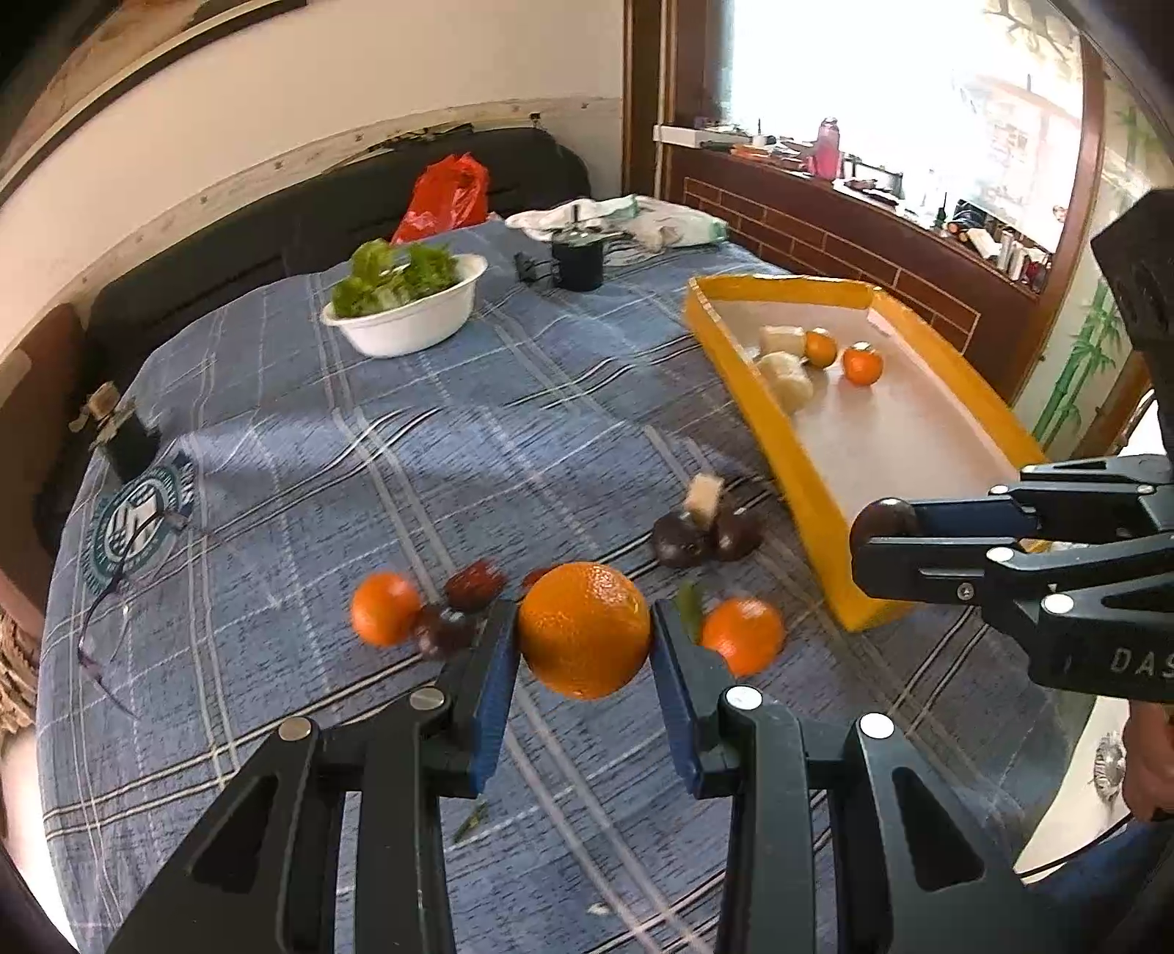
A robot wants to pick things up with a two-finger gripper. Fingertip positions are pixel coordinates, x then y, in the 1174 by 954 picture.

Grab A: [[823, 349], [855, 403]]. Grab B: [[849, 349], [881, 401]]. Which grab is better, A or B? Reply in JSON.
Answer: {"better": "B", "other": "slips"}

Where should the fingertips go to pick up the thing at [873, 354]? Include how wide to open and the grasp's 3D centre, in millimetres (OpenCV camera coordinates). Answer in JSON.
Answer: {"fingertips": [[838, 348], [881, 400]], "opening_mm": 71, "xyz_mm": [227, -101, 316]}

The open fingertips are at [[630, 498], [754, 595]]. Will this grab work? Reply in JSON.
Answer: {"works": true}

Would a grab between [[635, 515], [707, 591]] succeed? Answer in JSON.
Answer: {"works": true}

